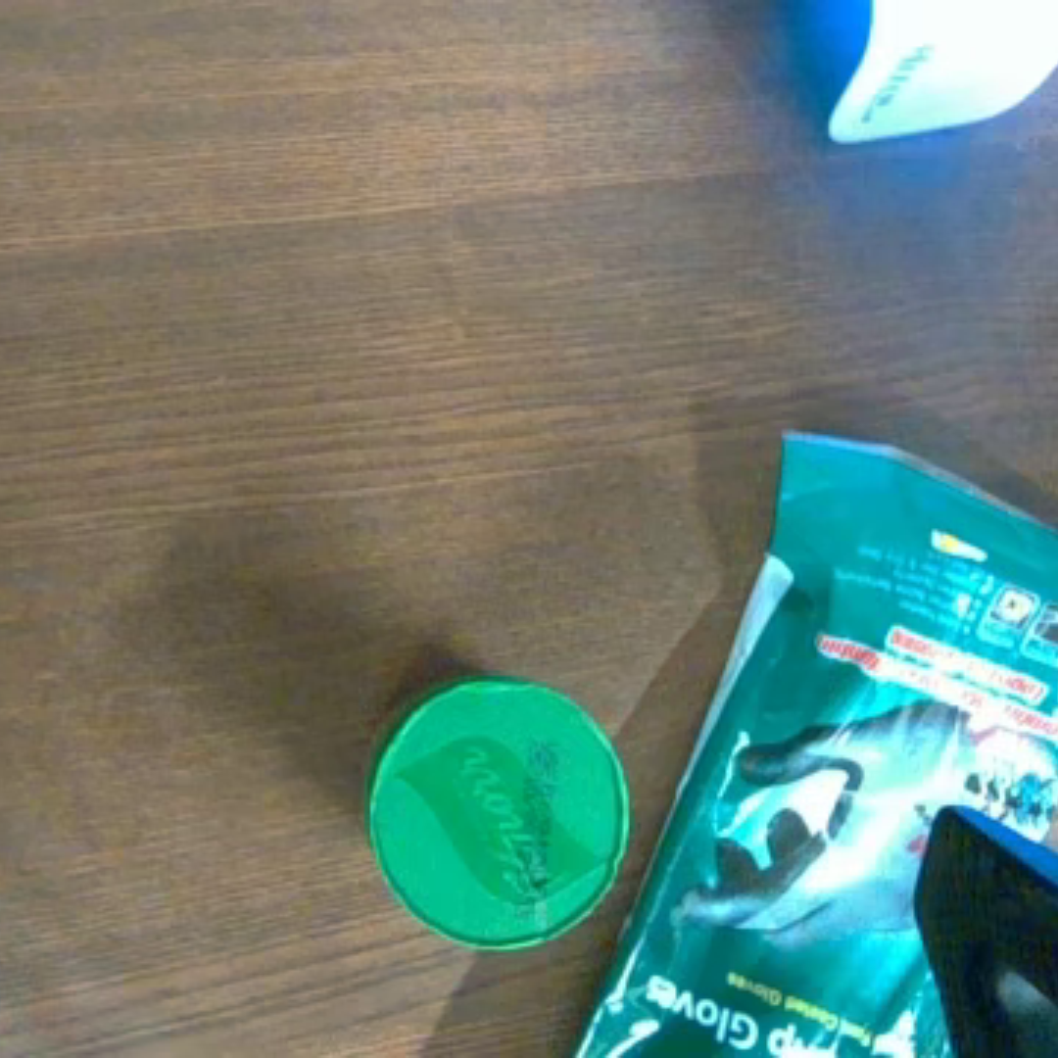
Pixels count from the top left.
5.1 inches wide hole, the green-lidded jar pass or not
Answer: Yes.
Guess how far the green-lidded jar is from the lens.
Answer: 9.6 inches.
